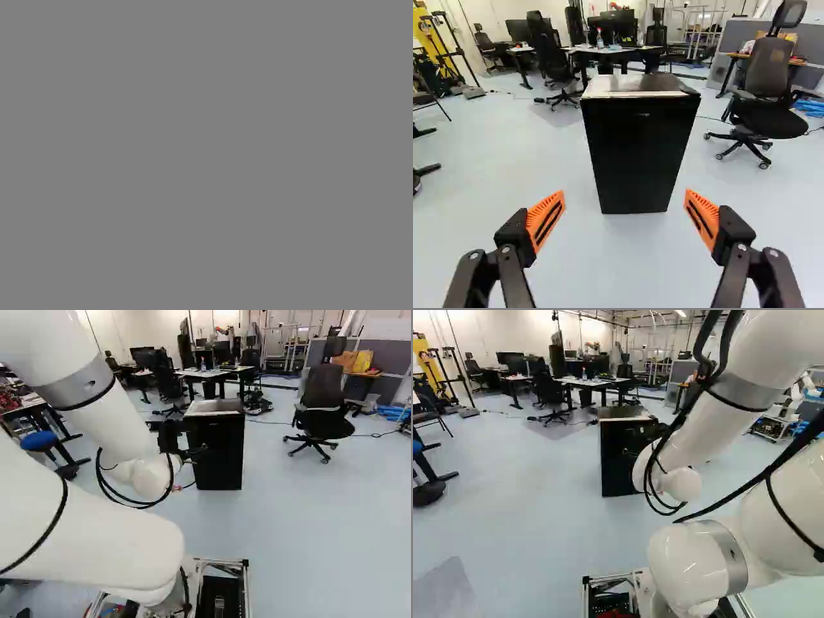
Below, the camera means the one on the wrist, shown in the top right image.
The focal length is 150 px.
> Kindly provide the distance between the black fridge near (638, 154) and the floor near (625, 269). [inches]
25.0 in
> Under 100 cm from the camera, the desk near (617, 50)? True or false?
False
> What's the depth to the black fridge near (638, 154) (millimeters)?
751 mm
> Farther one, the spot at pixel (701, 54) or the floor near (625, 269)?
The spot at pixel (701, 54)
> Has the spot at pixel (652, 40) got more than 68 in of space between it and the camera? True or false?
True
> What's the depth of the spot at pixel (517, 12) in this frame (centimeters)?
470.7 cm
